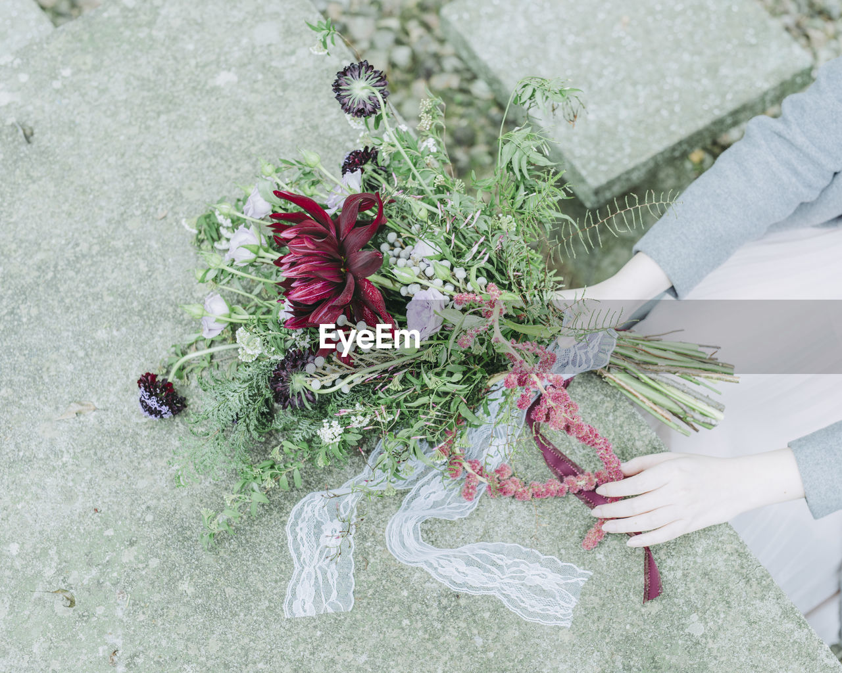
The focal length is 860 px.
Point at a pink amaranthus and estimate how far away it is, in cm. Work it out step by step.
Pixel: (542, 412)
Endpoints: (487, 288), (588, 549)
Size in pixels = √((588 − 487)² + (549 − 288)²) = 280 px
Real size ≈ 25.1 cm
Depth = focal length × real size ÷ size in pixels = 860 × 25.1 ÷ 280 = 77.1 cm
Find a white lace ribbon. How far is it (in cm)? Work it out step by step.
Pixel: (443, 501)
Endpoints: (289, 585), (610, 355)
Size in pixels = √((610 − 289)² + (585 − 355)²) = 395 px
Real size ≈ 40.8 cm
Depth = focal length × real size ÷ size in pixels = 860 × 40.8 ÷ 395 = 88.8 cm
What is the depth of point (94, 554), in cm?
92.1
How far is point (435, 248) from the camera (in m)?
0.78
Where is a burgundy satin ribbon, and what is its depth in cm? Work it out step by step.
Pixel: (589, 496)
Endpoints: (526, 412), (659, 594)
Size in pixels = √((659 − 526)² + (594 − 412)²) = 225 px
Real size ≈ 23.8 cm
Depth = focal length × real size ÷ size in pixels = 860 × 23.8 ÷ 225 = 91.0 cm
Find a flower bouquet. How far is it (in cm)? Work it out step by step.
Pixel: (403, 311)
Endpoints: (138, 383), (727, 366)
Size in pixels = √((727 − 138)² + (383 − 366)²) = 589 px
Real size ≈ 54.9 cm
Depth = focal length × real size ÷ size in pixels = 860 × 54.9 ÷ 589 = 80.2 cm
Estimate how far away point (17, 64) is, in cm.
110.6
